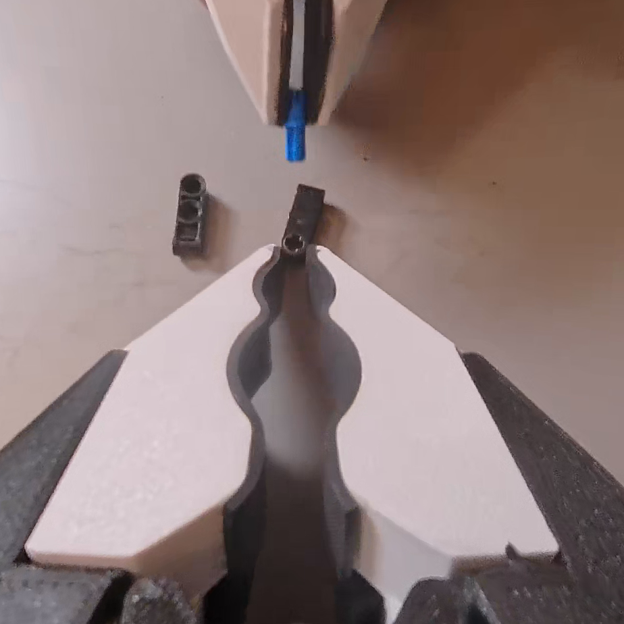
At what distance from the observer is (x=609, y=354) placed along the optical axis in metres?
0.157

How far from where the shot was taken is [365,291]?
113mm

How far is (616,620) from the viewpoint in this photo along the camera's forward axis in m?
0.060

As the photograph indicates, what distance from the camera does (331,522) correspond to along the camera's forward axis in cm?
13.8

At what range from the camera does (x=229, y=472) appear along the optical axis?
0.074 meters

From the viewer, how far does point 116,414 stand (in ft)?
0.270

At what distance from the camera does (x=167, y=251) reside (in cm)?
15.3

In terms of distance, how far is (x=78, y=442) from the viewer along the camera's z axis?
78mm
